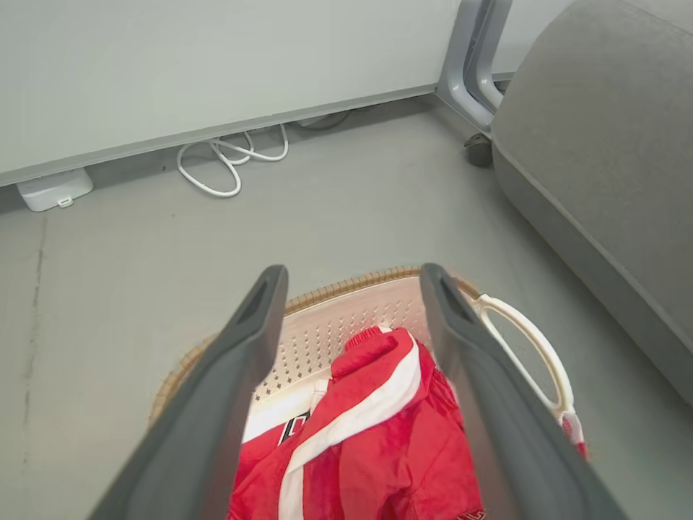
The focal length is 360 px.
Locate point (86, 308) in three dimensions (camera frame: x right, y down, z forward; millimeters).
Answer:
(-331, 62, 459)

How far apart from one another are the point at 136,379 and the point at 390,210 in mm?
422

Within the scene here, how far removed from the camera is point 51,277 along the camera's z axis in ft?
1.578

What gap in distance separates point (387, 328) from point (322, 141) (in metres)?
0.429

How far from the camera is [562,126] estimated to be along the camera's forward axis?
0.406 meters

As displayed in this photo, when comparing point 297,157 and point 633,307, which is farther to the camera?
point 297,157

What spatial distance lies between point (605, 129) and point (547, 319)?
0.259 meters

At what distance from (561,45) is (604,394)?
0.432 m

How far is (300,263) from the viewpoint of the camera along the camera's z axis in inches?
20.32

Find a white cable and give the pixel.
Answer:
[220,154]

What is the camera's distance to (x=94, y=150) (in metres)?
0.510

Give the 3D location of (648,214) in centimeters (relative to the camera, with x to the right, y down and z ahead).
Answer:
(31.2, -4.6, 34.0)

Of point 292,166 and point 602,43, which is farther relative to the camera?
point 292,166

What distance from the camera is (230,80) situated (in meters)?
0.516

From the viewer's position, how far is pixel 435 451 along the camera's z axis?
278mm

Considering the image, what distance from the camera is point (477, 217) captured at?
23.32 inches

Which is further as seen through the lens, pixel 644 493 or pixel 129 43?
pixel 129 43

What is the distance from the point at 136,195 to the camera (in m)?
0.574
